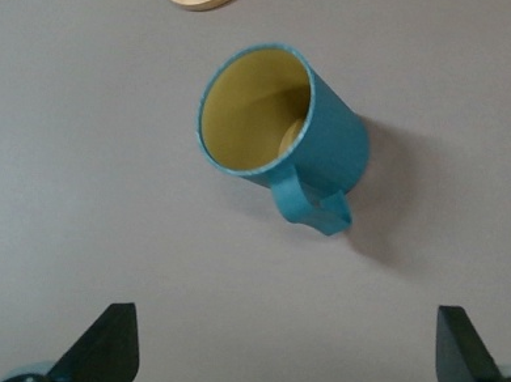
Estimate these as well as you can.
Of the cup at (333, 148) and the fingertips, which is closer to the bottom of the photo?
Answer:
the fingertips
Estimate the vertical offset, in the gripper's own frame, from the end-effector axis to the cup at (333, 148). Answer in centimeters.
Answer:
4.6 centimeters up
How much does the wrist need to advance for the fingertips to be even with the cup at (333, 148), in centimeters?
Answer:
15.0 centimeters
